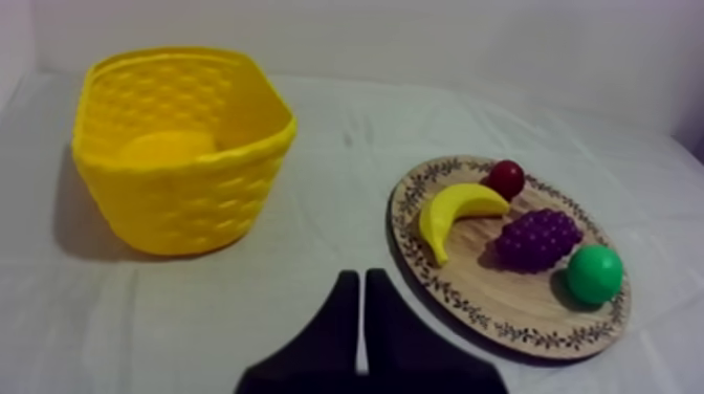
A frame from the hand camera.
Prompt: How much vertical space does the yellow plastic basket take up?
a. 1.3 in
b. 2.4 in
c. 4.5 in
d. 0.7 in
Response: c.

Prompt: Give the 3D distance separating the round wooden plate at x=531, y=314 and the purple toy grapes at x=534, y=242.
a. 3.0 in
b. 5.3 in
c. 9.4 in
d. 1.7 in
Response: a.

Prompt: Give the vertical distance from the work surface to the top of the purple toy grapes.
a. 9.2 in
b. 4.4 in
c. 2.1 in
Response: c.

